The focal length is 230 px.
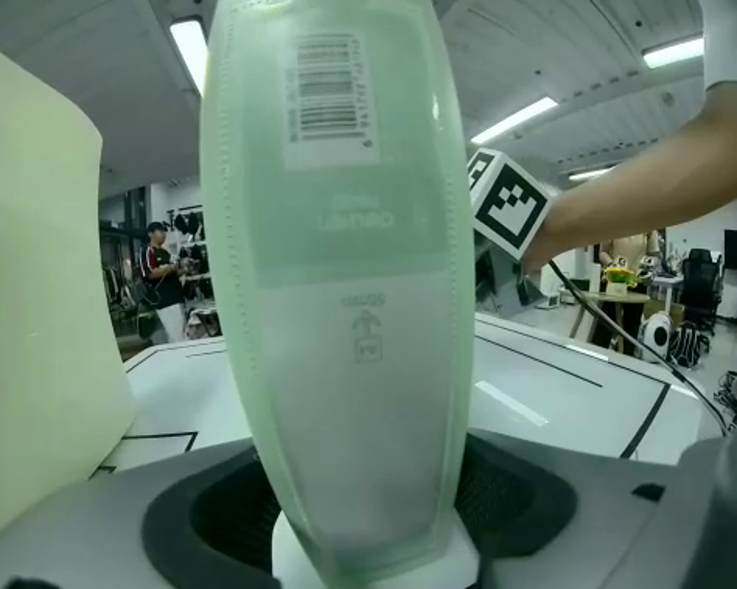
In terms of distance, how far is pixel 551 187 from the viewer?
3692 millimetres

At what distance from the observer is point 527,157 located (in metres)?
3.565

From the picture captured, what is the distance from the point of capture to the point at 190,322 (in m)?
1.949

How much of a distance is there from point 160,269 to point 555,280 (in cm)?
588.1

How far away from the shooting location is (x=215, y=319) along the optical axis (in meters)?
2.458

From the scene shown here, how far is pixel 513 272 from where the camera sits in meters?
0.185

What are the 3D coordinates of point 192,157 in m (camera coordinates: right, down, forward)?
(-2.547, -2.089, 2.746)

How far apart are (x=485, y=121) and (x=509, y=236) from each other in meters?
3.858

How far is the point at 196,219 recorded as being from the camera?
8.114 feet

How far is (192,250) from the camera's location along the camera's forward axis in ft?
8.139

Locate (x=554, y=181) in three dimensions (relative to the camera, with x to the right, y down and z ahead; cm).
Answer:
(354.0, -225.6, 369.4)

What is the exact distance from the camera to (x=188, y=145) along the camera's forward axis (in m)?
2.481

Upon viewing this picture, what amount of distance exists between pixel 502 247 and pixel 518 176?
5.5cm

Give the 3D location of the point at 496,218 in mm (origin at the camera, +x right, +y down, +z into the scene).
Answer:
(94, -58, 161)

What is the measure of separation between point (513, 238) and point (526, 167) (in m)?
4.923

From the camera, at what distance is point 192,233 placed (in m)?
2.500
